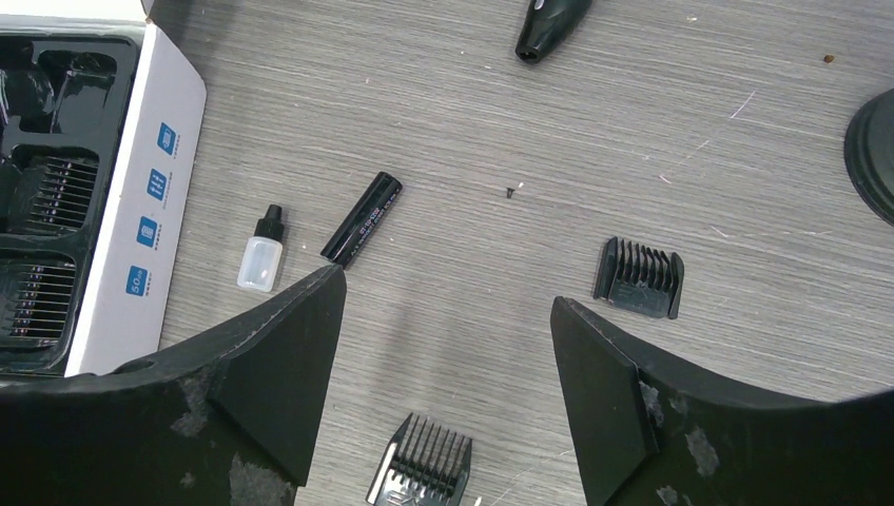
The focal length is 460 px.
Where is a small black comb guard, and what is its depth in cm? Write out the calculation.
Location: (641, 276)
Edge pixels: (599, 267), (681, 289)
Apparent size = sqrt((681 - 599)**2 + (289 - 267)**2) = 85 px
True size ~ 5.0 cm
Depth = focal length * true size / apparent size = 460 * 5.0 / 85 = 27.1 cm
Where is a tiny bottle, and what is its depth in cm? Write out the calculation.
Location: (261, 255)
Edge pixels: (253, 289), (275, 206)
Apparent size = sqrt((275 - 253)**2 + (289 - 206)**2) = 86 px
True size ~ 5.3 cm
Depth = focal length * true size / apparent size = 460 * 5.3 / 86 = 28.3 cm
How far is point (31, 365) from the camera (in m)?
0.222
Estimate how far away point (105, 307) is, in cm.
23.0
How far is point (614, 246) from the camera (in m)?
0.285
